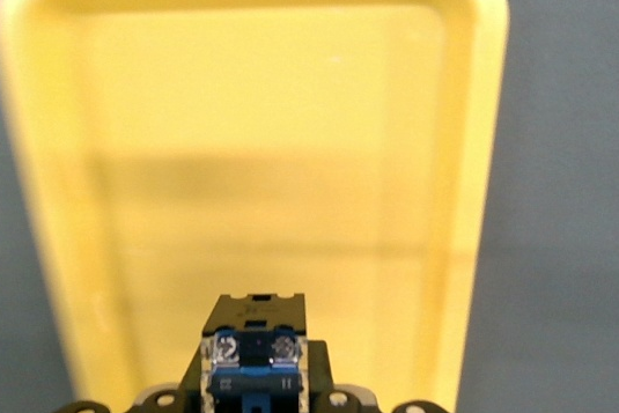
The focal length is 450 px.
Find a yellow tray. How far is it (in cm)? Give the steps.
Location: (252, 120)
Edge pixels: (23, 178), (487, 176)
Apparent span = √((487 − 23)² + (178 − 176)²) = 464 px
Physical span ≈ 26.5 cm
Depth = focal length × physical span ÷ apparent span = 450 × 26.5 ÷ 464 = 25.7 cm
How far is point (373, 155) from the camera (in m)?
0.267
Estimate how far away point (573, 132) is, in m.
0.250
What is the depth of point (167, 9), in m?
0.248
